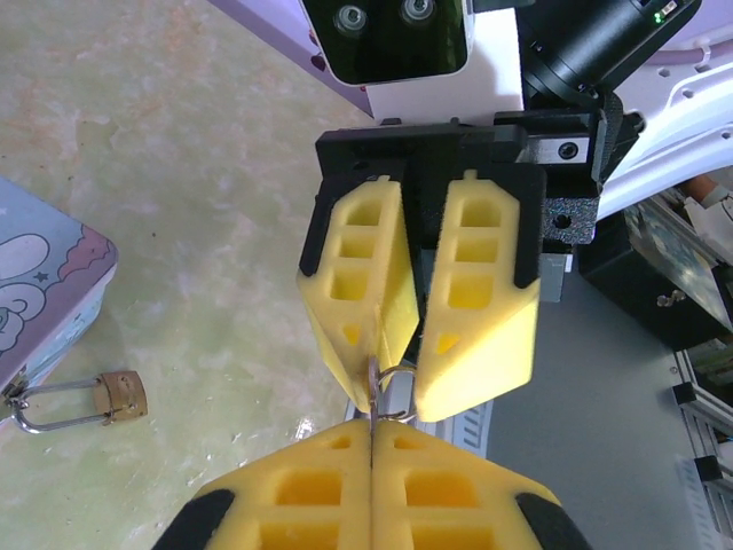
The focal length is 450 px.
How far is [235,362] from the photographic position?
0.336 m

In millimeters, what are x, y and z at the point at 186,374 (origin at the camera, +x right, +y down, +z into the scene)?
(-126, 69, 312)

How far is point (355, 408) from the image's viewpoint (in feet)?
1.221

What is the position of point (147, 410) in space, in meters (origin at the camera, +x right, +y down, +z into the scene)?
(-0.137, 0.085, 0.279)

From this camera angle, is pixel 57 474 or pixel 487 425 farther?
pixel 487 425

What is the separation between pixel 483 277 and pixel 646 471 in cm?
57.9

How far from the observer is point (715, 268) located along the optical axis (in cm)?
77.2

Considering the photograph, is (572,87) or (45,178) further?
(45,178)

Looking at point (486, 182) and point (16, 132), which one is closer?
point (486, 182)

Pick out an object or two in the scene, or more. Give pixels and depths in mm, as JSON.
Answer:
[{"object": "key", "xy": [375, 391], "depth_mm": 100}, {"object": "table", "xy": [173, 172], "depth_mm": 393}, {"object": "tin", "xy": [46, 276], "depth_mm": 225}, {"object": "padlock", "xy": [120, 395], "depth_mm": 265}]

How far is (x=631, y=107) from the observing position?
0.265 metres

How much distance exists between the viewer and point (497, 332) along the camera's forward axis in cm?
10.2

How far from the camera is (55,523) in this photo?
0.237 metres

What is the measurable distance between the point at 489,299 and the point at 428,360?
2.2 cm

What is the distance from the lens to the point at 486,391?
0.365 ft

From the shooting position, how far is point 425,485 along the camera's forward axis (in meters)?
0.072

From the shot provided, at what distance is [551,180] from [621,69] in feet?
0.260

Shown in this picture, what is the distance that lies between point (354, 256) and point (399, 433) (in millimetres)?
56
